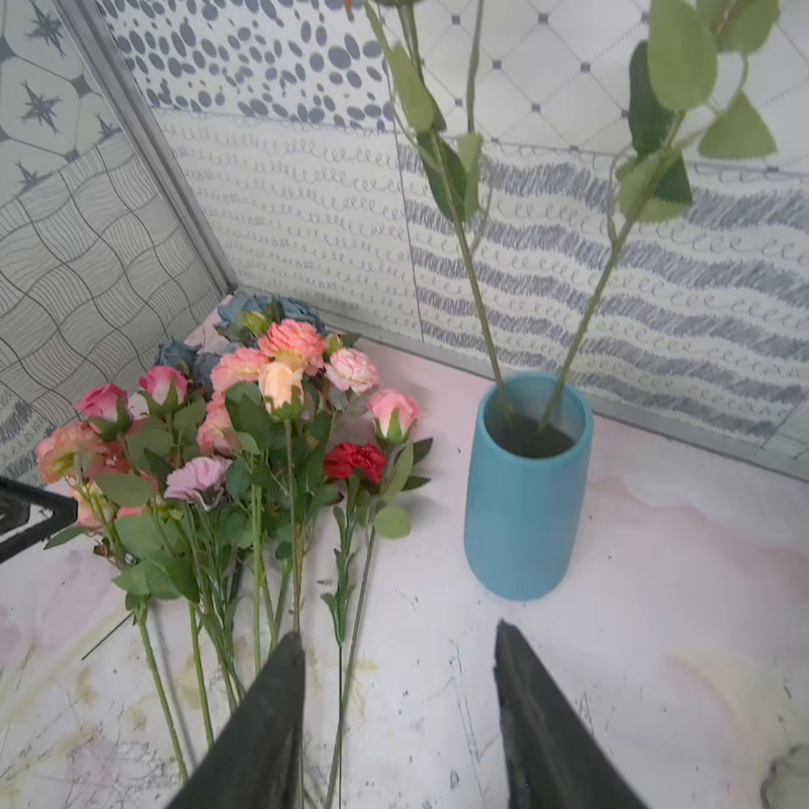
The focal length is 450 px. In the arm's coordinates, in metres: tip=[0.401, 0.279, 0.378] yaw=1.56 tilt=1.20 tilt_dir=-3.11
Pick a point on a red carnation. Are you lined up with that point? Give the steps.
Red carnation: pixel (354, 463)
Where the gripper would land if lowered straight down: (453, 787)
Error right in the image ~ -0.079 m
Error up in the image ~ 0.239 m
Image right, in the arm's axes = (cos(yaw), sin(yaw)) = (cos(1.56), sin(1.56)) = (0.011, 1.000)
Image up, in the arm's axes = (-sin(yaw), cos(yaw)) = (-1.000, 0.011)
Move = error right * image right + error up * image up = -0.079 * (0.011, 1.000) + 0.239 * (-1.000, 0.011) = (-0.240, -0.076) m
Goal = tip + move = (0.401, 0.279) + (-0.240, -0.076) = (0.161, 0.203) m
Length of the move = sqrt((-0.240)**2 + (-0.076)**2) = 0.252 m
Lined up (within 0.02 m)? 0.252 >= 0.02, so no
